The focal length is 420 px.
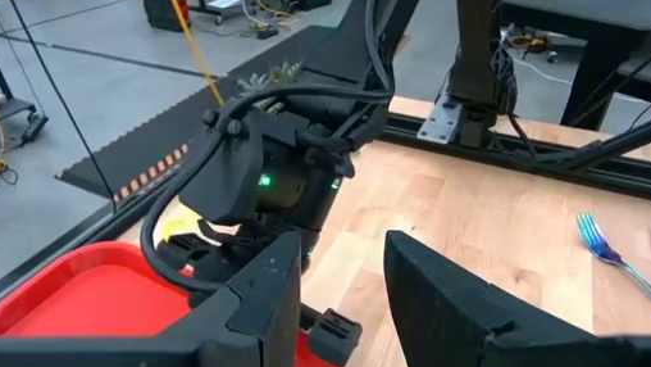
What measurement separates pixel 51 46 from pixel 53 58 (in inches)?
15.29

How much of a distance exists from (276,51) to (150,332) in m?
3.359

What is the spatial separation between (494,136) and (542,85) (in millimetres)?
2642

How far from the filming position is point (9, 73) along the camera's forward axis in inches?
121.57

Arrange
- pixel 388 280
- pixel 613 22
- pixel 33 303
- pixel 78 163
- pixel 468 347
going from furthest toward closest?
pixel 78 163 > pixel 613 22 > pixel 33 303 > pixel 388 280 > pixel 468 347

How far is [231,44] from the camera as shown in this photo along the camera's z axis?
370.3 cm

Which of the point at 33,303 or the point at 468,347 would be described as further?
the point at 33,303

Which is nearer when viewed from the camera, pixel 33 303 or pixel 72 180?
pixel 33 303

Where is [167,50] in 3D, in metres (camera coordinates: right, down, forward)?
(-1.417, -1.185, 3.622)

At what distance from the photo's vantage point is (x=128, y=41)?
3836mm

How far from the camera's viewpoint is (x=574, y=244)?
517 millimetres

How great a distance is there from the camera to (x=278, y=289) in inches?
2.86

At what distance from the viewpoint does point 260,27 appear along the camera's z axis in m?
3.963

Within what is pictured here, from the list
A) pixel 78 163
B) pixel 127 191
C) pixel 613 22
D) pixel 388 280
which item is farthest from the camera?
pixel 78 163

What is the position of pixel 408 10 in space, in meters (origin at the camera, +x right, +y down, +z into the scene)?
(0.065, -0.137, 0.332)

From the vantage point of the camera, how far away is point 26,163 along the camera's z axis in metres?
2.212

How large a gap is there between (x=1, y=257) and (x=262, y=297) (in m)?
2.098

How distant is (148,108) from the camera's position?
2704mm

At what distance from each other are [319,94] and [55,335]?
0.370 meters

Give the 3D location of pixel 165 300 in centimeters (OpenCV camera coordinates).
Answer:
(-17.6, 12.9, 44.7)

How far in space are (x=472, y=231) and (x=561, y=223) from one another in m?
0.119

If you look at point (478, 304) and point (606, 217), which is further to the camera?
point (606, 217)

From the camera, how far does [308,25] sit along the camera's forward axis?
4108mm
